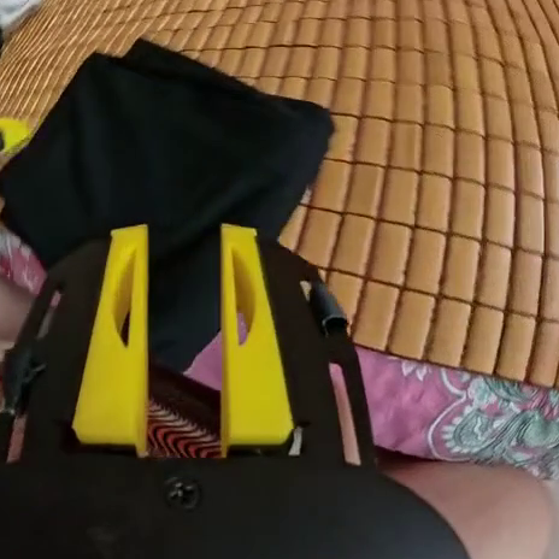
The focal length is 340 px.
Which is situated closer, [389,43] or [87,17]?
[389,43]

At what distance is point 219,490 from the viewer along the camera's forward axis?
50 millimetres

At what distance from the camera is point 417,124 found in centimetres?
25.6

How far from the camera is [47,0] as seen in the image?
45.0 cm

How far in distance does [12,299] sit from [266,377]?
1.990 ft

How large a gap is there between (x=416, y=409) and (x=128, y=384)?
0.223 metres

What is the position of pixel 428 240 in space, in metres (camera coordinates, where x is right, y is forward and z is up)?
(0.109, 0.238, 0.025)

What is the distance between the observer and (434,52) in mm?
263

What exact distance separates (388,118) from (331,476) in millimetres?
276

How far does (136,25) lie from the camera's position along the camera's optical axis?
0.358 metres

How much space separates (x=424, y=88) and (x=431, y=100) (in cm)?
1.4

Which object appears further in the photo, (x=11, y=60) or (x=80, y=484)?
(x=11, y=60)

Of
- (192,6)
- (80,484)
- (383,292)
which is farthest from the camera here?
(192,6)

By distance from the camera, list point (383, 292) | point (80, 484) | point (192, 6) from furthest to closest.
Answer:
point (192, 6) → point (383, 292) → point (80, 484)

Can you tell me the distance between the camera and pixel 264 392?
2.82 inches

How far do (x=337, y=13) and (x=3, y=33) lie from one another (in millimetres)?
686

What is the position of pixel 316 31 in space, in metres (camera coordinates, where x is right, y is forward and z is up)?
(0.053, 0.296, 0.250)

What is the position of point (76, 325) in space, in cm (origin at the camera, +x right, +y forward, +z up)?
(-4.8, 7.2, -1.3)

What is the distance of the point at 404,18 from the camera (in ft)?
0.908

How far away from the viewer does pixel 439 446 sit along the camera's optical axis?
0.780ft

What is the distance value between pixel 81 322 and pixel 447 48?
363 mm

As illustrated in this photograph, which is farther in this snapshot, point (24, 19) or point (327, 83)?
point (24, 19)

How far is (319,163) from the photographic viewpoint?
0.263 m
